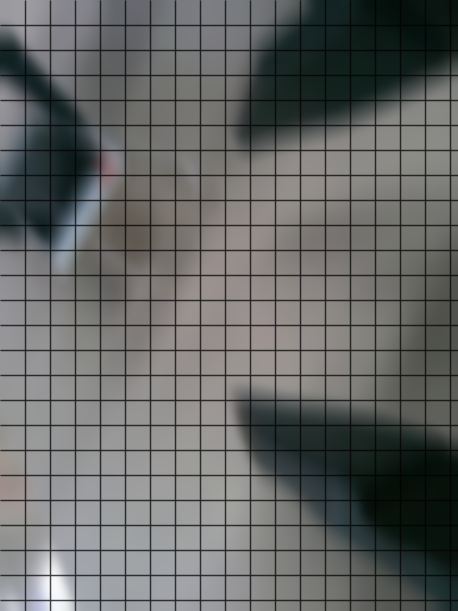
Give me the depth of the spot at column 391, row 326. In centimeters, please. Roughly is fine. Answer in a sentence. The picture puts the spot at column 391, row 326 at a depth of 11 cm.
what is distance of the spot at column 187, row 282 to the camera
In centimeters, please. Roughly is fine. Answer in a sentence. The spot at column 187, row 282 sits 18 cm from the camera.
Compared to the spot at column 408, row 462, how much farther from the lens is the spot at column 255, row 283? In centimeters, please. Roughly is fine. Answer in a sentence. Depth-wise, the spot at column 255, row 283 exceeds the spot at column 408, row 462 by 9 cm.
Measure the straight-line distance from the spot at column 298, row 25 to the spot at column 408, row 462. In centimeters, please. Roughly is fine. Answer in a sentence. The Euclidean distance from the spot at column 298, row 25 to the spot at column 408, row 462 measures 8 cm.
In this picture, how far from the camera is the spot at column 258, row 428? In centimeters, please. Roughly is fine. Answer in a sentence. The distance from the camera to the spot at column 258, row 428 comes out to 8 cm.
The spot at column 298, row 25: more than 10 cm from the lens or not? Nope
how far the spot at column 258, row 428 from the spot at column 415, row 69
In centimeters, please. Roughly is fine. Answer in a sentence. The distance of the spot at column 258, row 428 from the spot at column 415, row 69 is about 7 cm.
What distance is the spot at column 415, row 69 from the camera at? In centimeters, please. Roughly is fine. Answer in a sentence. The camera is separated from the spot at column 415, row 69 by 7 cm.
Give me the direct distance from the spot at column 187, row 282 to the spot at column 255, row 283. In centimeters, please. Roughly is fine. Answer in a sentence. The real-world distance between the spot at column 187, row 282 and the spot at column 255, row 283 is approximately 4 cm.
